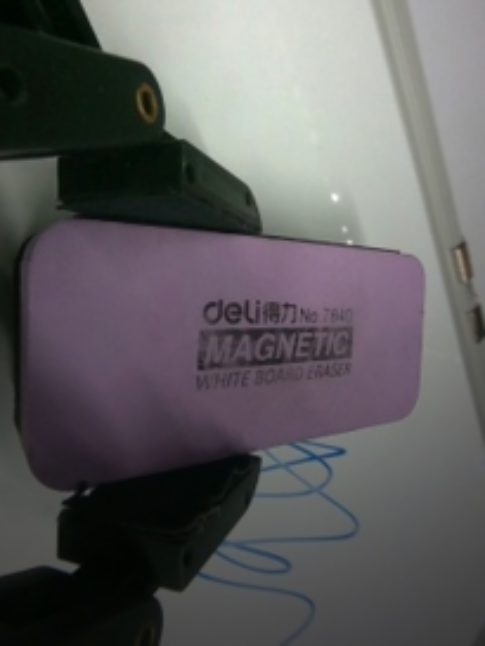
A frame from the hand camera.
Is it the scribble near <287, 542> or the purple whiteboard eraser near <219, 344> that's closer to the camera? the purple whiteboard eraser
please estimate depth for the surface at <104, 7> 0.103 m
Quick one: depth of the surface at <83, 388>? 0.077 m
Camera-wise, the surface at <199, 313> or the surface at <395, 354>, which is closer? the surface at <199, 313>
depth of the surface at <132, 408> 0.082 m
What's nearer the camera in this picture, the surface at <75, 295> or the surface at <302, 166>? the surface at <75, 295>
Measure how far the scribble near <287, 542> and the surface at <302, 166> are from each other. 0.138 m
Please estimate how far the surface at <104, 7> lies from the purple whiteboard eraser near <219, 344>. 0.089 m
